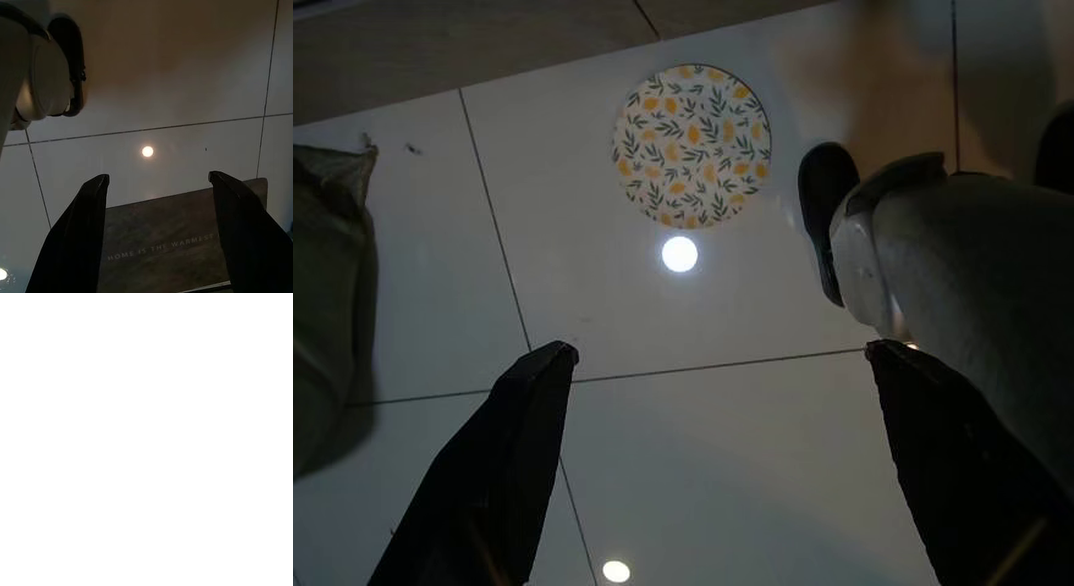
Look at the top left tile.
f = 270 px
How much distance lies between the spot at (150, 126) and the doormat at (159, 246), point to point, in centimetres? roughly 35.2 centimetres
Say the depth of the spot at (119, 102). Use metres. roughly 0.593 metres
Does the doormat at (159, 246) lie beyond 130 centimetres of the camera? no
